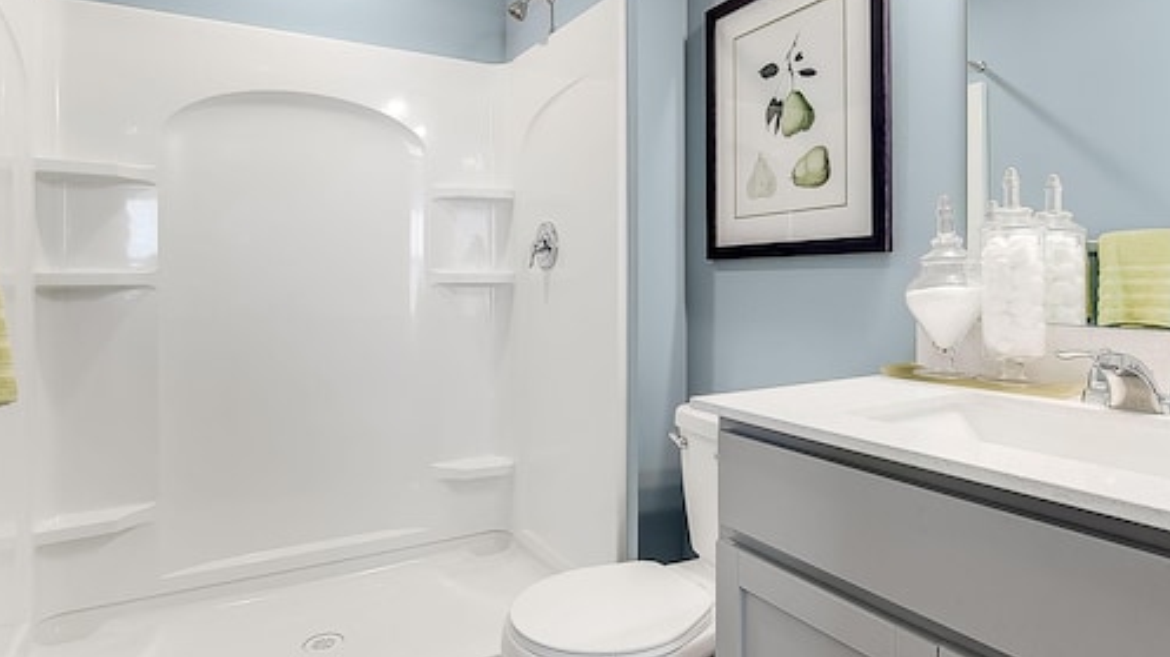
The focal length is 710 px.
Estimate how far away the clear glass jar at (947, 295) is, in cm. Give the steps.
Opposite edges: (942, 198), (956, 372)
Real size ≈ 33.5 cm
Size in the image = √((956 - 942)² + (372 - 198)²) = 175 px
Depth = focal length × real size / size in the image = 710 × 33.5 / 175 = 135.9 cm
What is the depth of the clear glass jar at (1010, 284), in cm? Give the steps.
Opposite edges: (1014, 168), (1019, 375)
Real size ≈ 36.8 cm
Size in the image = √((1019 - 1014)² + (375 - 168)²) = 207 px
Depth = focal length × real size / size in the image = 710 × 36.8 / 207 = 126.2 cm
